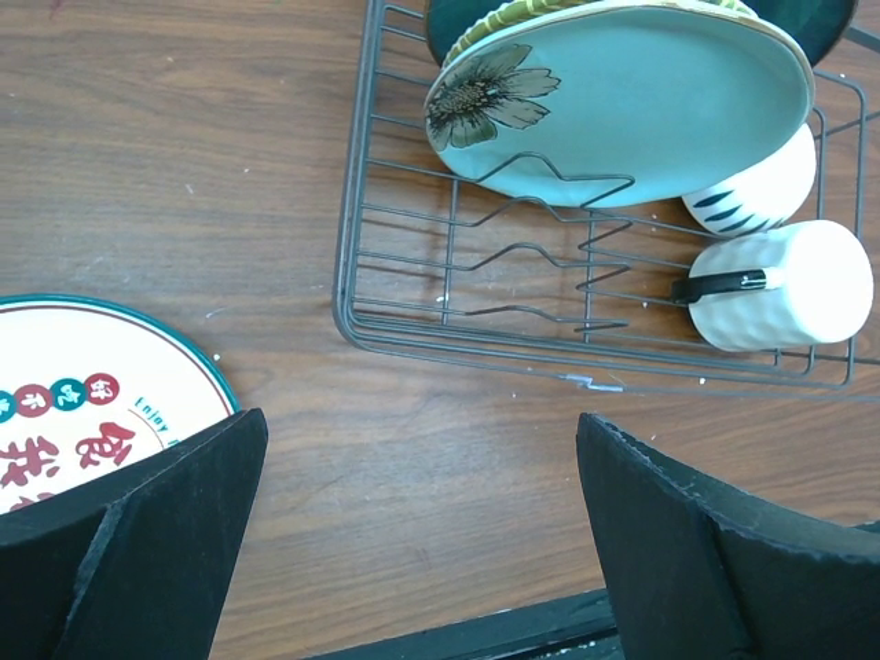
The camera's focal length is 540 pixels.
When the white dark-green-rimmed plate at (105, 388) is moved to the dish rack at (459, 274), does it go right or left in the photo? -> Right.
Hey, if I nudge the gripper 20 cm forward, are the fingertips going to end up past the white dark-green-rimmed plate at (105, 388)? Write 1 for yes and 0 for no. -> 1
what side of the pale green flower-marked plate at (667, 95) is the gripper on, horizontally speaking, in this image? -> Left.
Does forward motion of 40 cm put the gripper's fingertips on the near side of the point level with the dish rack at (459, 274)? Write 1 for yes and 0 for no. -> 0
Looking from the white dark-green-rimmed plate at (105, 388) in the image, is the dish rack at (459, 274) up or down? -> Up.
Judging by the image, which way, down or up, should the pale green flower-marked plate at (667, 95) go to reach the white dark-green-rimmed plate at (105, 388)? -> Down.
